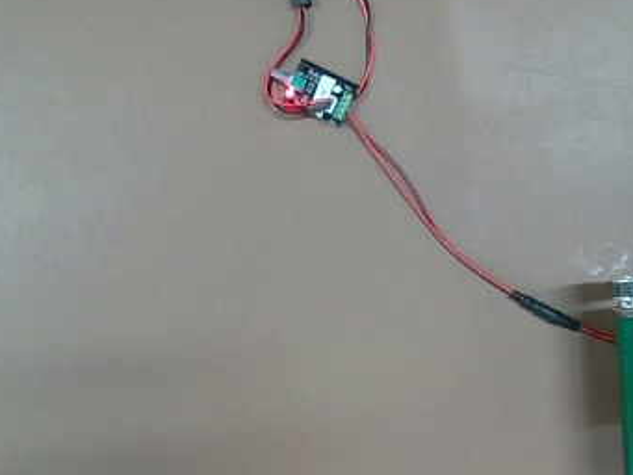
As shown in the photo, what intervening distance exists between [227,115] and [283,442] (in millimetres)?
265

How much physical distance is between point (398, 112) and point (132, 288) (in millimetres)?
253

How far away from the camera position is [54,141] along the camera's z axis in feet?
1.922

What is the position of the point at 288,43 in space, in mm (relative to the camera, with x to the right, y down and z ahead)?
(-21, -147, 569)

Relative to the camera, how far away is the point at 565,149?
0.558m

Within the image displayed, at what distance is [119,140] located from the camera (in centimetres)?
58.2

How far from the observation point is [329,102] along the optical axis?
559 millimetres

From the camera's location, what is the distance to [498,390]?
56.7cm

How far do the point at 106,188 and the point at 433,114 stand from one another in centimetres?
26.3

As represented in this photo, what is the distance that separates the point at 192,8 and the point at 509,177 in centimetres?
27.7

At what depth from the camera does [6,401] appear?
0.596 meters

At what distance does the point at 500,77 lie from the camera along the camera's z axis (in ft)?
1.839

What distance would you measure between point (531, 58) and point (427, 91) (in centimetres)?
8.3

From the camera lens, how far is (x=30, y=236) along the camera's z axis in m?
0.590

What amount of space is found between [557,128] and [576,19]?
0.083m

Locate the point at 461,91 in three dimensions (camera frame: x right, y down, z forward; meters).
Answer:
(0.112, -0.111, 0.563)

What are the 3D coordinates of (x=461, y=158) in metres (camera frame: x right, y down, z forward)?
(0.113, -0.061, 0.564)

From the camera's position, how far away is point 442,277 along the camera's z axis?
1.863 feet
